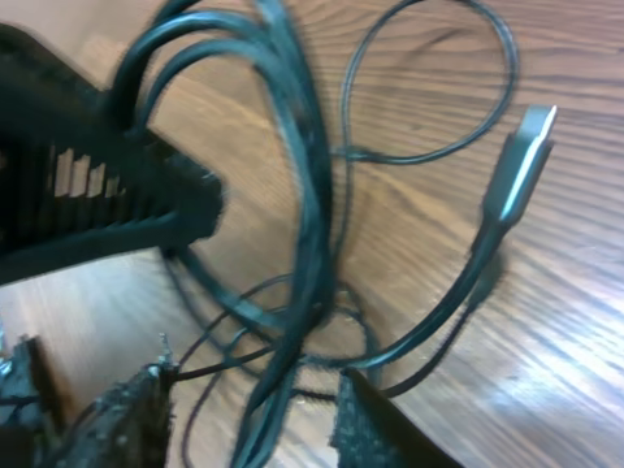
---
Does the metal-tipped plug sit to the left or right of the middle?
Right.
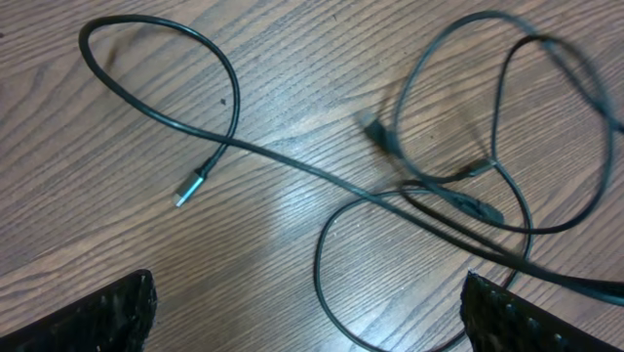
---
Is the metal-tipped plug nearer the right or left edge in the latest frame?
Left.
